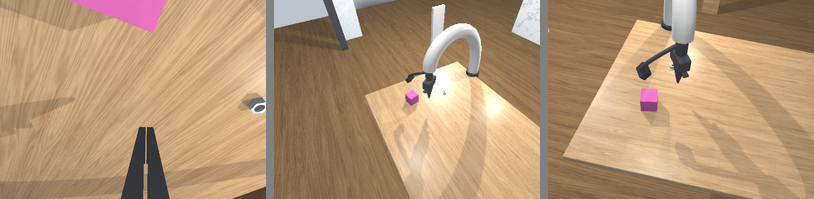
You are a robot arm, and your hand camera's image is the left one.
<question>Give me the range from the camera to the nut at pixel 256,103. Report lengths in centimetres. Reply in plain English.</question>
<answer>From the lens, the nut at pixel 256,103 is about 20.1 cm away.</answer>
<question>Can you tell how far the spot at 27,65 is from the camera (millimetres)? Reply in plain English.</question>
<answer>In camera coordinates, the spot at 27,65 has a depth of 193 mm.</answer>
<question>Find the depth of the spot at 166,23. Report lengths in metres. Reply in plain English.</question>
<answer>The camera is separated from the spot at 166,23 by 0.154 m.</answer>
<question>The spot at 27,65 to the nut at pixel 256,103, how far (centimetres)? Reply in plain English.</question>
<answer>The distance of the spot at 27,65 from the nut at pixel 256,103 is about 27.1 cm.</answer>
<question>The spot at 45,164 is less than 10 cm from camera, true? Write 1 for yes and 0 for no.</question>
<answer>0</answer>
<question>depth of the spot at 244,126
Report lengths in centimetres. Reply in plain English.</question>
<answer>The spot at 244,126 lies at roughly 24.6 cm from the camera.</answer>
